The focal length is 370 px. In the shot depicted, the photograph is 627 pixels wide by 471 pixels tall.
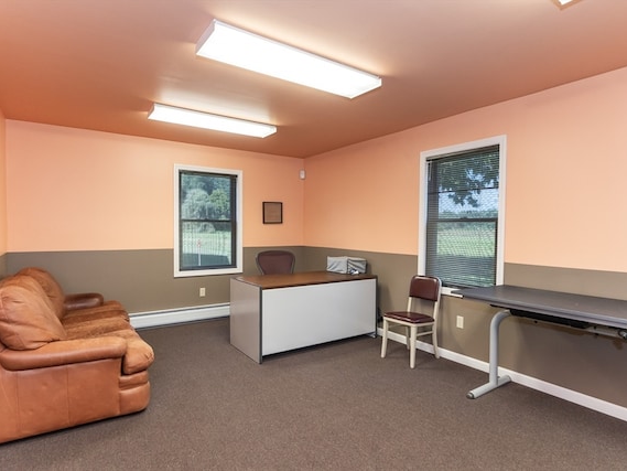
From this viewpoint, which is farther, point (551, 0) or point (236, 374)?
point (236, 374)

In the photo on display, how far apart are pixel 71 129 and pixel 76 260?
154 centimetres

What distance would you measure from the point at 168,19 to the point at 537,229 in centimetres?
312

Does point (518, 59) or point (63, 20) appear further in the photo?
point (518, 59)

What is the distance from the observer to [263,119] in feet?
12.9

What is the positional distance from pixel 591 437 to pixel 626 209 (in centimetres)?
158

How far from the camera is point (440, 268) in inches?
157

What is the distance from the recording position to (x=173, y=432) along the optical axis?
2405 mm

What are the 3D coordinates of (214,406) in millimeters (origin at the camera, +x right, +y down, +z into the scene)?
(-744, 1281, 2757)

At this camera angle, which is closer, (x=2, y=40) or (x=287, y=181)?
(x=2, y=40)

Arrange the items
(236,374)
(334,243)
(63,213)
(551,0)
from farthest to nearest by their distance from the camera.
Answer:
(334,243) → (63,213) → (236,374) → (551,0)

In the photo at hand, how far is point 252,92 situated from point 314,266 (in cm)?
324

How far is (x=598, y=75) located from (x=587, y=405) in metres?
2.48

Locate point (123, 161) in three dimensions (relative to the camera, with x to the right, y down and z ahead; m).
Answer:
(-2.38, -0.93, 4.62)

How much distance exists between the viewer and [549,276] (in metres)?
3.02

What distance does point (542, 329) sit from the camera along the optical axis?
3.06 meters

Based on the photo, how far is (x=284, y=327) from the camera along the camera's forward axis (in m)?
3.75

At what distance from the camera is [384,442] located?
230 cm

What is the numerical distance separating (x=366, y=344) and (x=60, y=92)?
3870mm

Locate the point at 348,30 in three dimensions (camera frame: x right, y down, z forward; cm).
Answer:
(21, -120, 214)

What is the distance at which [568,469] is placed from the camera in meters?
2.07

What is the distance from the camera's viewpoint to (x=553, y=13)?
77.3 inches

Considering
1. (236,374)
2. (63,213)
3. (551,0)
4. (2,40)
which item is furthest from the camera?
(63,213)
